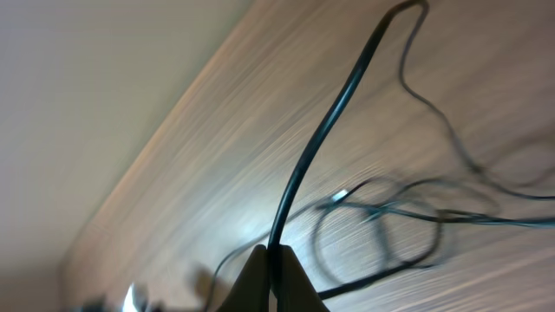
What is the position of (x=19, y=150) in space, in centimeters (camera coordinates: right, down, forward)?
(-49.7, -1.0, 54.2)

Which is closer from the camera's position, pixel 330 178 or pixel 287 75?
pixel 330 178

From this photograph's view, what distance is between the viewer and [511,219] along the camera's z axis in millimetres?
266

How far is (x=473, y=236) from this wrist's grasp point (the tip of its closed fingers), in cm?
27.9

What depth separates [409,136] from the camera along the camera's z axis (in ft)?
1.065

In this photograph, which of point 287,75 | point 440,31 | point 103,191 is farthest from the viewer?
point 103,191

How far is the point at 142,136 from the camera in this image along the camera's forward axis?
654mm

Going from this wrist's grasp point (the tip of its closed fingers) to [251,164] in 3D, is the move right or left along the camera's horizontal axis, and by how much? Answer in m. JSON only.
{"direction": "left", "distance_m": 0.039}

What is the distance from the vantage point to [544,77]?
0.851 feet

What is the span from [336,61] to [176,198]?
1.344 feet

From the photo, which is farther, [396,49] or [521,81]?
[396,49]

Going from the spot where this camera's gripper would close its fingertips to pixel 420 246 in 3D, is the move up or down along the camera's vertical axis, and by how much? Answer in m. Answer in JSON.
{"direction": "down", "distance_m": 0.066}

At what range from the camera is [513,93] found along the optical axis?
0.890ft

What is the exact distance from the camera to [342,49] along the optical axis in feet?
1.257

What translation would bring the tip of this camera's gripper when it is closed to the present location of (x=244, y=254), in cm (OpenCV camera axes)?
(-4.8, 12.7, 36.4)

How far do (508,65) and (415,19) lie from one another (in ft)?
0.363

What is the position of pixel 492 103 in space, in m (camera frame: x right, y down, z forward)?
(0.220, -0.052, 0.280)

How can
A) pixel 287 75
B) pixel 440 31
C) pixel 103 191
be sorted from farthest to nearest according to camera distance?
pixel 103 191, pixel 287 75, pixel 440 31

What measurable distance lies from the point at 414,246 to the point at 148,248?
0.550 metres

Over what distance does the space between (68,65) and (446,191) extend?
57.3cm

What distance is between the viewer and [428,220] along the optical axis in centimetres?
30.6

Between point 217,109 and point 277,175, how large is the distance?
0.610 ft

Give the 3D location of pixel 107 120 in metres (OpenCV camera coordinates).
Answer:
(-0.343, -0.073, 0.575)

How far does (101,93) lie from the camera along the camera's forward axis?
520 mm

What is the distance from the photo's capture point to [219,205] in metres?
0.502

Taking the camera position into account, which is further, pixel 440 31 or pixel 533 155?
pixel 440 31

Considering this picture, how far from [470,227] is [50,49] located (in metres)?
0.606
